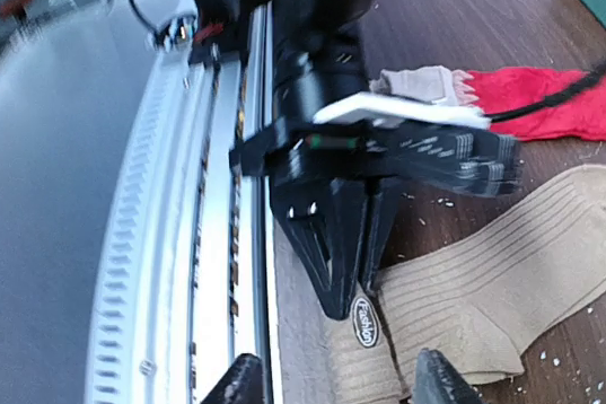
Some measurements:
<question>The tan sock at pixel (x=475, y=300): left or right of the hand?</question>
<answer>right</answer>
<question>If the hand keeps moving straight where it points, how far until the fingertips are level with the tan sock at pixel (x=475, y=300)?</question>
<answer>100 millimeters</answer>
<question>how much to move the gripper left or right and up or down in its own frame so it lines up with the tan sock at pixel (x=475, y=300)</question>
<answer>right: 85 millimeters / down: 73 millimeters</answer>
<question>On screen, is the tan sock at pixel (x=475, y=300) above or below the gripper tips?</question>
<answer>above</answer>
